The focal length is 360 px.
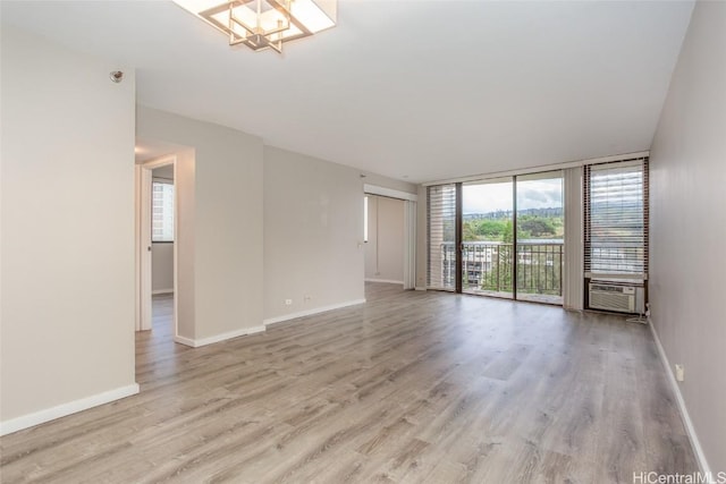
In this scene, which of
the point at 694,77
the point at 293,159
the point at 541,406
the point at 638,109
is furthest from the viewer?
the point at 293,159

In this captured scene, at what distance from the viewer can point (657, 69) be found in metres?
2.63

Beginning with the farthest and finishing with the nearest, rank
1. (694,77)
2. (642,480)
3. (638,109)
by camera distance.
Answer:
(638,109), (694,77), (642,480)

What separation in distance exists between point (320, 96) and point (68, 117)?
181cm

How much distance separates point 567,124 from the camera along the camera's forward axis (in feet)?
12.6

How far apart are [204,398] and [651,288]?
537 centimetres

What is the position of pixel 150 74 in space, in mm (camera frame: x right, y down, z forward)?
(-1638, -1293, 2736)

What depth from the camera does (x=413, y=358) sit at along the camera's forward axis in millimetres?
3371

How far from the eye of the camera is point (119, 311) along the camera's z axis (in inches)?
103

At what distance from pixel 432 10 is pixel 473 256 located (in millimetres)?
5878

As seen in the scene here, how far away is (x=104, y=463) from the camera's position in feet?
5.96

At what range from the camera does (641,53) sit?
2.41 m

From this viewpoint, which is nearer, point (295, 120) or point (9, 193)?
point (9, 193)

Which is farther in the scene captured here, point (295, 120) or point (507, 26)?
point (295, 120)

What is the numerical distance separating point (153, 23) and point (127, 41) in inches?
13.6

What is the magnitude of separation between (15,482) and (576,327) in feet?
17.4

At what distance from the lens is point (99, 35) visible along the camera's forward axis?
7.39 feet

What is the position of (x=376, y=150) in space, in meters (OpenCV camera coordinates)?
(0.18, -1.29, 4.98)

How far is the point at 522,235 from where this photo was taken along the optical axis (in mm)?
6500

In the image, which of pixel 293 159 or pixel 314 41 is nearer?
pixel 314 41

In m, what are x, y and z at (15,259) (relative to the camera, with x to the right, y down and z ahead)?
(-2.10, 0.10, 2.15)

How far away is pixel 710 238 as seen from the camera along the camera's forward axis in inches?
65.5

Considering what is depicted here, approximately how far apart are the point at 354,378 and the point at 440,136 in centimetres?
295
